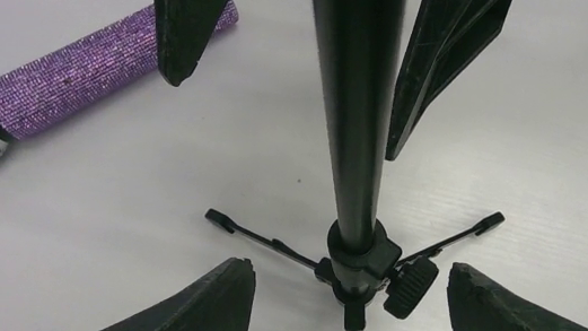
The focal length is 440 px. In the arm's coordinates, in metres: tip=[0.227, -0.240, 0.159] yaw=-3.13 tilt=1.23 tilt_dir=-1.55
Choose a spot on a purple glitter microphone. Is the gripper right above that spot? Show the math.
Purple glitter microphone: at (41, 93)
Spot straight below the gripper: (350, 277)
Error right in the picture ≈ -0.212 m
Error up in the picture ≈ 0.146 m
Picture right, in the arm's axes = (cos(yaw), sin(yaw)) = (cos(-3.13), sin(-3.13)) = (-1.000, -0.012)
Picture up, in the arm's axes = (-sin(yaw), cos(yaw)) = (0.012, -1.000)
Move = error right × picture right + error up × picture up = -0.212 × (-1.000, -0.012) + 0.146 × (0.012, -1.000) = (0.214, -0.143) m
Target = tip + move = (0.227, -0.240) + (0.214, -0.143) = (0.441, -0.383) m
Distance to move = √(0.214² + (-0.143)²) = 0.257 m
Lined up (within 0.02 m)? 0.257 ≥ 0.02, so no
